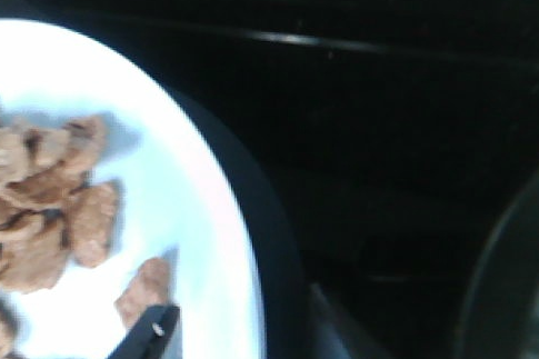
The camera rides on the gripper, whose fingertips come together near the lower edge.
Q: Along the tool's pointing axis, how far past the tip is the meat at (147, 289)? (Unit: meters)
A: Roughly 0.041 m ahead of the tips.
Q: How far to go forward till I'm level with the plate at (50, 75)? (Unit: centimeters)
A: 7.1 cm.
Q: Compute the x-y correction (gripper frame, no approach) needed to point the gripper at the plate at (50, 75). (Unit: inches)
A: The gripper should go 2.3 in left and 1.8 in up.
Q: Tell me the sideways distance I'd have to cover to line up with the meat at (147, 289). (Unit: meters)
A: Around 0.028 m left.
